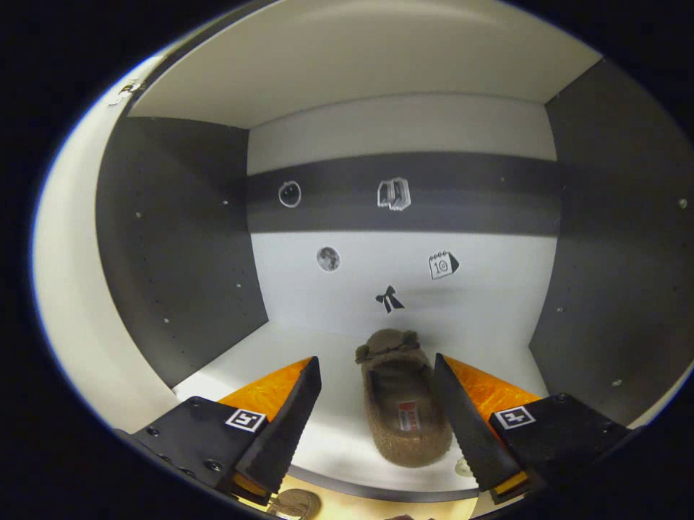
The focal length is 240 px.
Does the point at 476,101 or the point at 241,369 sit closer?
the point at 476,101

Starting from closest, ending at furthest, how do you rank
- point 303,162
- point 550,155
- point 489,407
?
point 489,407
point 550,155
point 303,162

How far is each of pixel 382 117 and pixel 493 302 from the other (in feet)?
1.143

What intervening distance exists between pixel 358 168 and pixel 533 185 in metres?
0.249

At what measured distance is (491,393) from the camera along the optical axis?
7.9 centimetres

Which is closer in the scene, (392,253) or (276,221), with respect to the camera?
(392,253)

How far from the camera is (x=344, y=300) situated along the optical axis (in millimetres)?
373

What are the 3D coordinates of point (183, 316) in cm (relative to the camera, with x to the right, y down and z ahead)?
(-23.9, 8.9, 26.3)

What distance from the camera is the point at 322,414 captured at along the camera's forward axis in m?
0.208

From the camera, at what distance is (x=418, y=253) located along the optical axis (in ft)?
1.010

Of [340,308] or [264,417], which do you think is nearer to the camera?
[264,417]

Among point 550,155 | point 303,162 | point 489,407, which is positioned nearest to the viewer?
point 489,407

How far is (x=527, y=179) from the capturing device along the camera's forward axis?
218 millimetres

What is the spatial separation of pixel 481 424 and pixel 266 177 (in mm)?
438

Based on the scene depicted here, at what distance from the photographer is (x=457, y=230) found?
10.96 inches

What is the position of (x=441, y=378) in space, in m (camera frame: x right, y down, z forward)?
(0.056, 0.084, 0.117)

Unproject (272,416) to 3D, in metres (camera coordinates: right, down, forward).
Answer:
(-0.036, 0.077, 0.075)

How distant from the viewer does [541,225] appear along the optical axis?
22.5 cm

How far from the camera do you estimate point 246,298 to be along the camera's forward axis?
404 mm

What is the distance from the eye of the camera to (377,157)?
0.960ft

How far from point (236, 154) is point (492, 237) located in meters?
0.446

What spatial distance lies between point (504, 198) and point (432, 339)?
267mm

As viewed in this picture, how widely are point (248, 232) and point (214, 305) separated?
0.164 m
